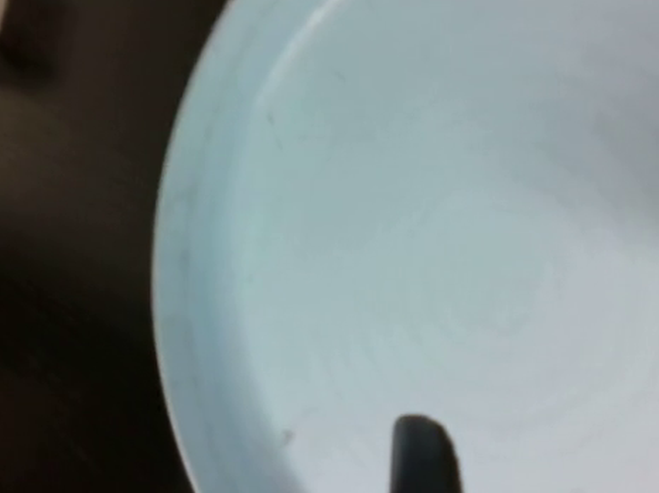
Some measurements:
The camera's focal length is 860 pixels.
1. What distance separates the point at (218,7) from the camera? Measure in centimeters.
Estimated at 25.4 cm.
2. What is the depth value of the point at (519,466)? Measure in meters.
The depth is 0.188 m.
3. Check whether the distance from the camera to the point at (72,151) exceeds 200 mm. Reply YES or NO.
YES.
